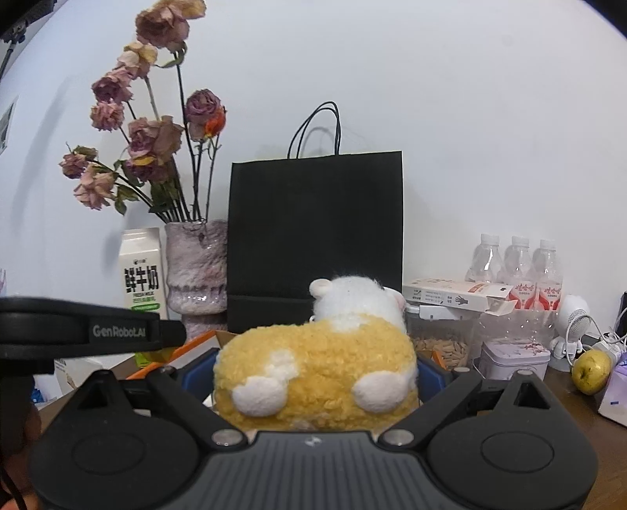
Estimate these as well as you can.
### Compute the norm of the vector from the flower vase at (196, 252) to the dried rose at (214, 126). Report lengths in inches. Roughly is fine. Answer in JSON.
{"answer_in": 8}

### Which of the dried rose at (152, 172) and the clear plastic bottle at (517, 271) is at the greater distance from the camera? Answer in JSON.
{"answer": "clear plastic bottle"}

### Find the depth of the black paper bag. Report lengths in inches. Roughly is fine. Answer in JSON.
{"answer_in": 15}

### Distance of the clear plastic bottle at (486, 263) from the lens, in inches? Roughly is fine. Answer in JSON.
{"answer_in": 16}

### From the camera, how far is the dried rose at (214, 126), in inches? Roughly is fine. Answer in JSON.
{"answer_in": 11}

